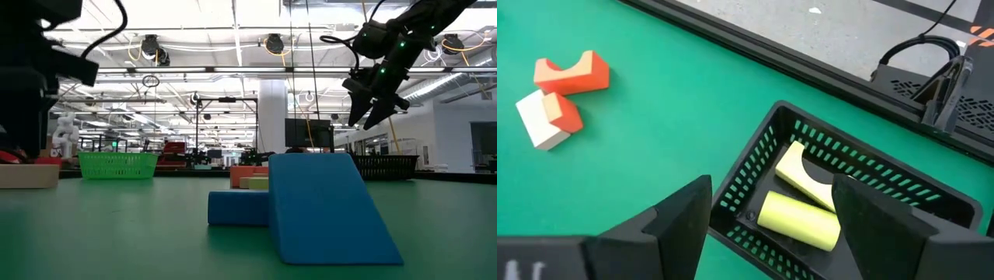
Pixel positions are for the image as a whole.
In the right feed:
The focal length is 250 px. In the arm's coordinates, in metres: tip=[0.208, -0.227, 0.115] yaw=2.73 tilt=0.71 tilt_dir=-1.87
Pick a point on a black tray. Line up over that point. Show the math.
Black tray: at (753, 183)
Going straight down, the gripper lands at: (771, 205)
Error right in the image ≈ -0.015 m
Error up in the image ≈ 0.022 m
Image right, in the arm's axes = (cos(yaw), sin(yaw)) = (cos(2.73), sin(2.73)) = (-0.916, 0.400)
Image up, in the arm's axes = (-sin(yaw), cos(yaw)) = (-0.400, -0.916)
Move = error right · image right + error up · image up = -0.015 · (-0.916, 0.400) + 0.022 · (-0.400, -0.916) = (0.005, -0.026) m
Target = tip + move = (0.208, -0.227) + (0.005, -0.026) = (0.213, -0.253) m
Length of the move = √(0.005² + (-0.026)²) = 0.026 m
Lined up to begin with (within 0.02 m)? 0.026 ≥ 0.02, so no
